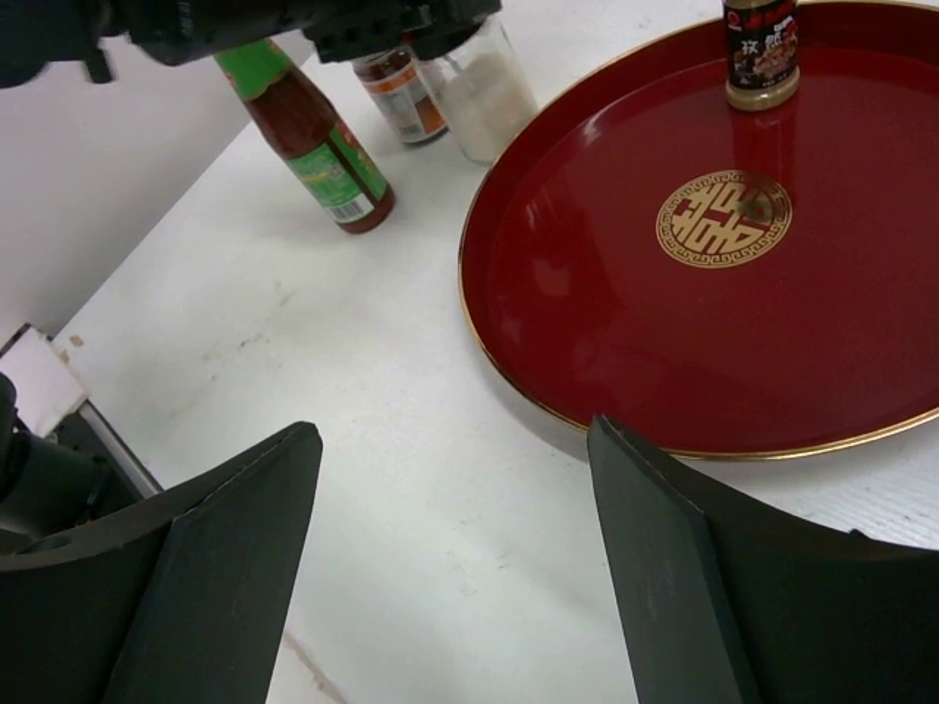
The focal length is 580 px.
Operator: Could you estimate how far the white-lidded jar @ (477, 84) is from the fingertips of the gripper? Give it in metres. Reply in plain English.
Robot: From the end effector fingertips to the white-lidded jar @ (477, 84) it is 0.299 m.
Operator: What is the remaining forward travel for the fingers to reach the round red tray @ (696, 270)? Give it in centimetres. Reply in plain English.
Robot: Along the tool axis, the round red tray @ (696, 270) sits beyond the tool tip by 15.2 cm.
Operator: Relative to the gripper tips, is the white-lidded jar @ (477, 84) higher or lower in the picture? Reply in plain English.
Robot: In the picture, the white-lidded jar @ (477, 84) appears higher than the gripper tips.
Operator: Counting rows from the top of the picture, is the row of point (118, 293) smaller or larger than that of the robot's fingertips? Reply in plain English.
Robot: The row number is smaller for point (118, 293).
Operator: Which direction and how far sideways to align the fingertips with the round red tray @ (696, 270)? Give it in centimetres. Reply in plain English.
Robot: Measured sideways from the fingers, the position of the round red tray @ (696, 270) is 12.6 cm right.
